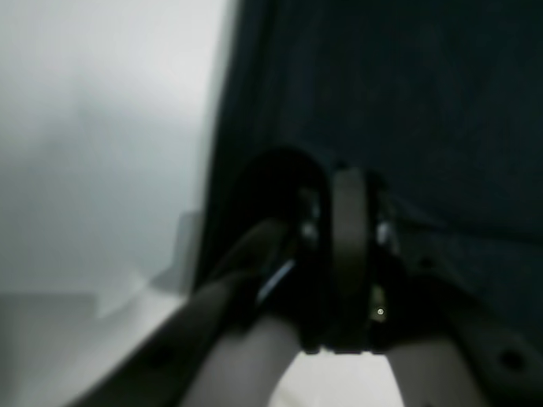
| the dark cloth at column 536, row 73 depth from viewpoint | 19 centimetres |
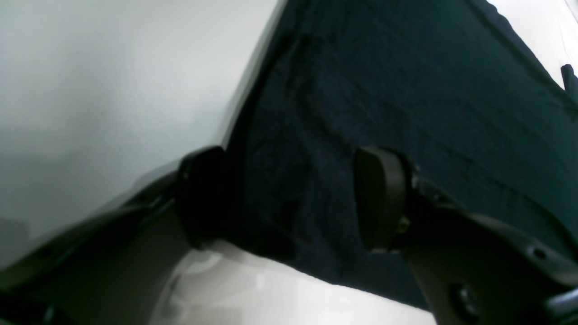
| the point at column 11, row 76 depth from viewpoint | 9 centimetres |
